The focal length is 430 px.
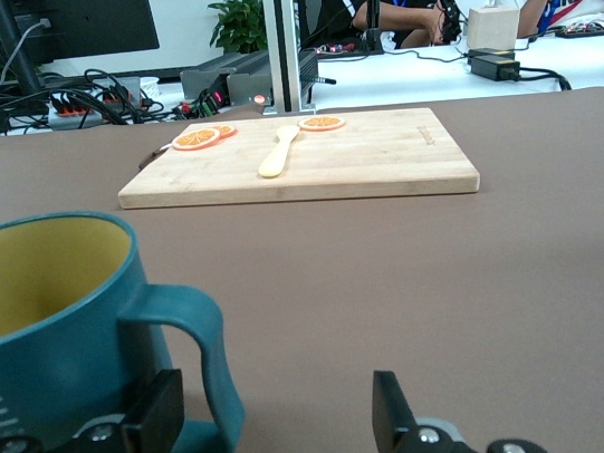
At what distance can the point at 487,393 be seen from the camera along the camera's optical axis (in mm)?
195

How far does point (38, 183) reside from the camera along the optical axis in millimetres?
503

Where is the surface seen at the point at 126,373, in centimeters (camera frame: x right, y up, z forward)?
(-5.6, -4.7, 13.6)

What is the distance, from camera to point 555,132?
50.1cm

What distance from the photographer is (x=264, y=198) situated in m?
0.396

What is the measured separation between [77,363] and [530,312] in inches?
8.88

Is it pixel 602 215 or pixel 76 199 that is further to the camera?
pixel 76 199

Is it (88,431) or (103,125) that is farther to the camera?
(103,125)

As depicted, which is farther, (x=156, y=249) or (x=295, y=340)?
(x=156, y=249)

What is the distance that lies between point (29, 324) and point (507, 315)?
237 millimetres

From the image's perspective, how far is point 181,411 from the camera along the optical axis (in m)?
0.153

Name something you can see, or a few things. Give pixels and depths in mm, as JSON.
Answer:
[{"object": "cup", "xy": [44, 325], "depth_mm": 112}]

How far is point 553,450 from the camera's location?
16.8cm

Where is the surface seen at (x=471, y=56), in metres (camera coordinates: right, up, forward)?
(0.368, 0.369, 0.944)

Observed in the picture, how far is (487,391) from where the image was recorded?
19.5 centimetres

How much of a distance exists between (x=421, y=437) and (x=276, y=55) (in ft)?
1.959

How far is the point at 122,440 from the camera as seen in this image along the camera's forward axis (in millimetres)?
110
